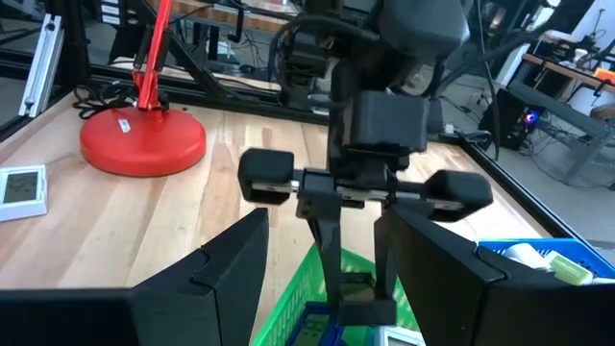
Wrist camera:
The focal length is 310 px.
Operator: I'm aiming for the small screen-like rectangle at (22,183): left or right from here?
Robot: Easy: left.
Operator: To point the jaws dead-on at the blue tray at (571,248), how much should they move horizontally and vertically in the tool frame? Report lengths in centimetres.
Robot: In the tool frame, pointing the fingers straight at the blue tray at (571,248) calls for a shift of 28 centimetres to the right and 15 centimetres down.
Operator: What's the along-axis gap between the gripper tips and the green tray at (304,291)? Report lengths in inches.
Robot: Still 4 inches.
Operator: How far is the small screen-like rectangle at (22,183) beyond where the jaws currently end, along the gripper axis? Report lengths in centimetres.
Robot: That'd be 18 centimetres.
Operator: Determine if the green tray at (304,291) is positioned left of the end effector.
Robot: yes
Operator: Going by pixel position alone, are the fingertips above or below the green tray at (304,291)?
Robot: In the photo, the fingertips are above the green tray at (304,291).
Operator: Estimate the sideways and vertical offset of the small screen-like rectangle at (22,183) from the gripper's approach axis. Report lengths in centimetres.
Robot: The gripper should go 28 centimetres to the left and 6 centimetres down.
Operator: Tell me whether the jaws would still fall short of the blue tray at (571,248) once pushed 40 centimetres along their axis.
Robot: no
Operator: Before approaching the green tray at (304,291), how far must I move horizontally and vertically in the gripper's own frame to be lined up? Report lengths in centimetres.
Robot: The in-plane displacement from the gripper axis to the green tray at (304,291) amounts to 1 centimetre to the left and 12 centimetres down.
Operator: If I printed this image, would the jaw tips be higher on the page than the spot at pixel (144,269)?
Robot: Yes.
